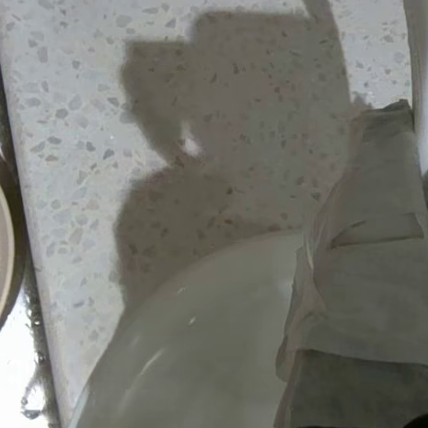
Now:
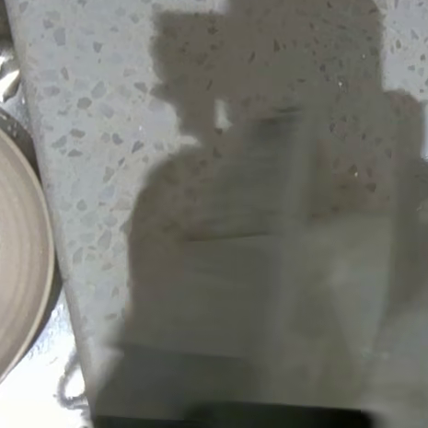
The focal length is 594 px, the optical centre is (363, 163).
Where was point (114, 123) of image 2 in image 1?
[88, 132]
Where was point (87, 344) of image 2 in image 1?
[56, 330]
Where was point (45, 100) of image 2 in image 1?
[26, 110]
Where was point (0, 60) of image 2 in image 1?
out of view
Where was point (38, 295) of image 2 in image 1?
out of view
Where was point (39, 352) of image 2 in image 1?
out of view
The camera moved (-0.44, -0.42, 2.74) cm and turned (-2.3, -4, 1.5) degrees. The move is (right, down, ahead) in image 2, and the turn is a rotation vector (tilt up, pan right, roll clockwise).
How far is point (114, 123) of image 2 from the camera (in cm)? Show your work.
Match in image 1: (88, 132)
Lens distortion: small
Without the rotation = (88, 132) rotated by (2.3, 4, -1.5) degrees = (135, 116)
Disparity in x = 135 - 114 = 21 px
Pixels from centre = 135 - 363 = -228 px
Depth = (focal length * move right - pixels from centre * move ahead) / disparity = (594 * (-0.44) - (-228) * 2.74) / 21 = (-261.36 - (-624.72)) / 21 = 363.36 / 21 = 17.3 cm
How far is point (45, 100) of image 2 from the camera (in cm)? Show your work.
Match in image 1: (26, 110)
Lens distortion: small
Without the rotation = (26, 110) rotated by (2.3, 4, -1.5) degrees = (76, 96)
Disparity in x = 76 - 45 = 31 px
Pixels from centre = 76 - 363 = -287 px
Depth = (focal length * move right - pixels from centre * move ahead) / disparity = (594 * (-0.44) - (-287) * 2.74) / 31 = (-261.36 - (-786.38)) / 31 = 525.02 / 31 = 16.9 cm
